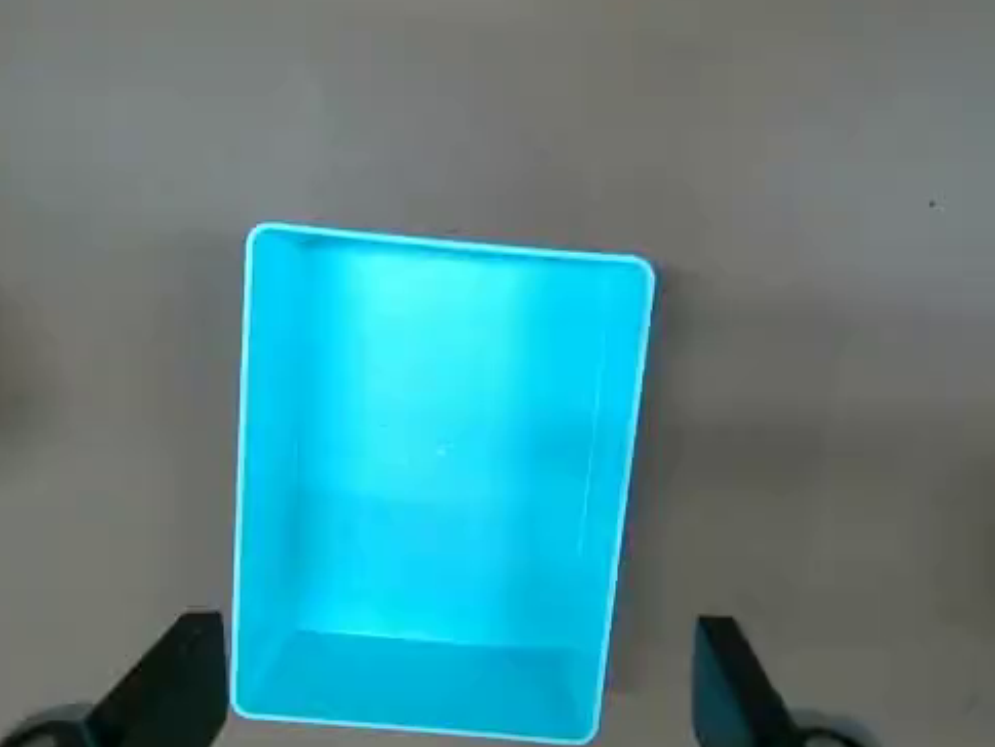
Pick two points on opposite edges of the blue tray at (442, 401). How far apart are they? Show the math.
Actual size ~ 33.6 cm
Edges: (407, 730), (452, 241)
Size in the image = sqrt((452 - 407)**2 + (730 - 241)**2) = 491 px
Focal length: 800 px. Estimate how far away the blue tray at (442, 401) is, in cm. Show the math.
Depth = focal length * actual size / size in the image = 800 * 33.6 / 491 = 54.7 cm
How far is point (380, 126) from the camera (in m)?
0.555
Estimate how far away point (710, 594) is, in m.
0.618
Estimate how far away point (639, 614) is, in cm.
62.0
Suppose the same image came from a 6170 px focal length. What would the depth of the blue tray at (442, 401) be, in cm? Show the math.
Depth = focal length * actual size / size in the image = 6170 * 33.6 / 491 = 422.2 cm
